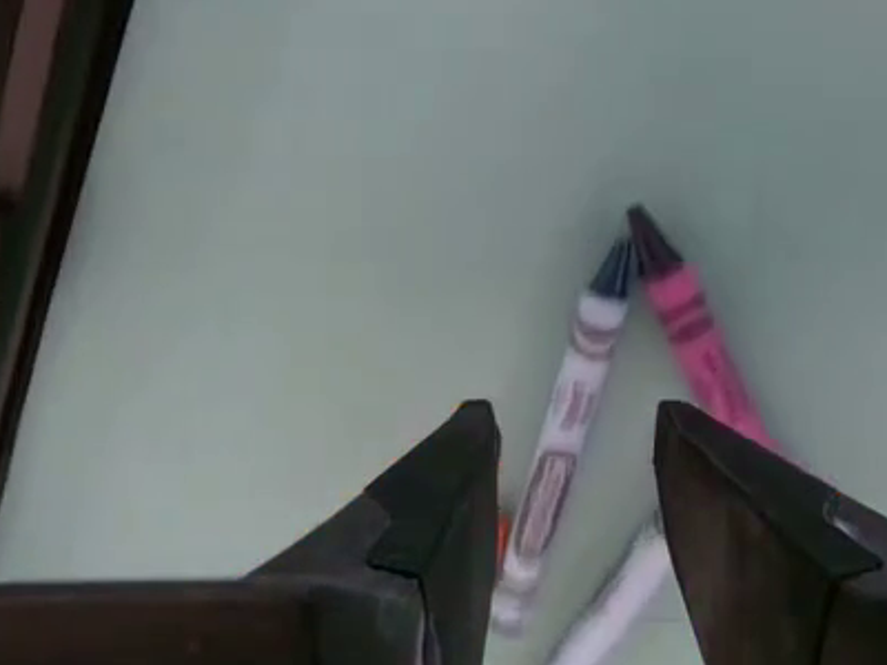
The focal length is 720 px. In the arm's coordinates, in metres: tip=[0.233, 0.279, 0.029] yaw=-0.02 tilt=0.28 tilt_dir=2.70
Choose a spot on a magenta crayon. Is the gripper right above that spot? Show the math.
Magenta crayon: pixel (668, 275)
Where the gripper would land: (610, 362)
Offset right in the image: about 0.011 m
Offset up in the image: about 0.018 m
Image right, in the arm's axes = (cos(yaw), sin(yaw)) = (cos(-0.02), sin(-0.02)) = (1.000, -0.020)
Image up, in the arm's axes = (-sin(yaw), cos(yaw)) = (0.020, 1.000)
Move = offset right * image right + offset up * image up = 0.011 * (1.000, -0.020) + 0.018 * (0.020, 1.000) = (0.011, 0.018) m
Target = tip + move = (0.233, 0.279) + (0.011, 0.018) = (0.244, 0.297) m
Length of the move = sqrt(0.011^2 + 0.018^2) = 0.021 m
Lined up (within 0.02 m)? 0.021 >= 0.02, so no
